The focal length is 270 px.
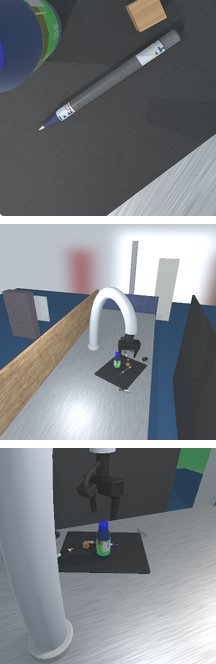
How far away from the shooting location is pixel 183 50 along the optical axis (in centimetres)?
19.5

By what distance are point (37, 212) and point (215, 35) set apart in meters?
0.204

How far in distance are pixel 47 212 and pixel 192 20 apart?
197 mm

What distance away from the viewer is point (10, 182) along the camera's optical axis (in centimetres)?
22.8

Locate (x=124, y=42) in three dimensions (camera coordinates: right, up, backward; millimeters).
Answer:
(11, 46, -191)

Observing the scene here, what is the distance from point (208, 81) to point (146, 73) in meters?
0.045

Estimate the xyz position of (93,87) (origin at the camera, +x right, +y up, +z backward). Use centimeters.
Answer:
(-1.1, 1.5, -19.4)

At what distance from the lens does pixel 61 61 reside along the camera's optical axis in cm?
19.3

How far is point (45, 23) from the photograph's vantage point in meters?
0.129

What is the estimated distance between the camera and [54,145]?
0.217 meters

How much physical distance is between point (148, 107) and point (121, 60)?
42mm

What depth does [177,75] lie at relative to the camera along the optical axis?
20.1 cm

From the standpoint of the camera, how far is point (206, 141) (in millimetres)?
222

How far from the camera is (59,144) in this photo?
0.217 m

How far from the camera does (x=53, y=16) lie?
6.27 inches

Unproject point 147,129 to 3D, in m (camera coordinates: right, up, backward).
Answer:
(0.031, -0.017, -0.215)
